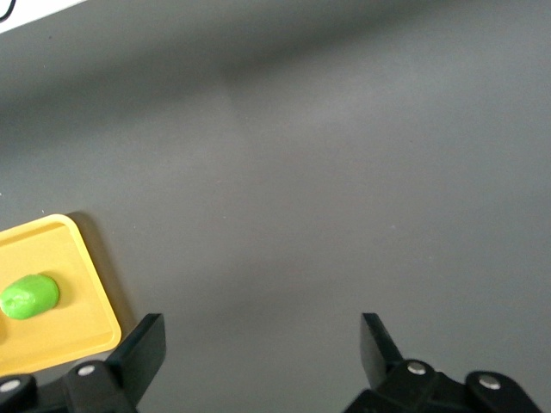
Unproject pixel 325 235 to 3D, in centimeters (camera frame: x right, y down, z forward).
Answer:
(8.3, 4.8, 58.6)

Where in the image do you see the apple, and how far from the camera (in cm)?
[29, 297], 56.8 cm

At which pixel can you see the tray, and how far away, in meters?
[90, 297], 0.627 meters

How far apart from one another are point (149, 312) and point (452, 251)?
563mm

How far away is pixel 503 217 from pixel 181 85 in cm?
59.2

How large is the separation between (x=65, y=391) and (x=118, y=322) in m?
0.61

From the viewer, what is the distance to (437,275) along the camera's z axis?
586mm

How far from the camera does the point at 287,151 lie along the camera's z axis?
1.859ft

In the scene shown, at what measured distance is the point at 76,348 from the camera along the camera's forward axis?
639 millimetres

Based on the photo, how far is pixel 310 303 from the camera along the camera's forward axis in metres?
0.61

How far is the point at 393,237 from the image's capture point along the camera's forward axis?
580 mm

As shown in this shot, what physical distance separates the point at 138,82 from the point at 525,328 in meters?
0.81

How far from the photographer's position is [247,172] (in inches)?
22.67

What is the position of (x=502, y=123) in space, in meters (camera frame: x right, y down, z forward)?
(0.368, -0.139, 0.541)

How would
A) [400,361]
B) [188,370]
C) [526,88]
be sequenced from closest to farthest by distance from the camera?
[400,361], [526,88], [188,370]

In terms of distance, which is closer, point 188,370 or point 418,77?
point 418,77

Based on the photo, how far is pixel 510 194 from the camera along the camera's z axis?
0.56 m

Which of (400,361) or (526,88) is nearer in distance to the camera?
(400,361)

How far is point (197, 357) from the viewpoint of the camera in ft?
2.09
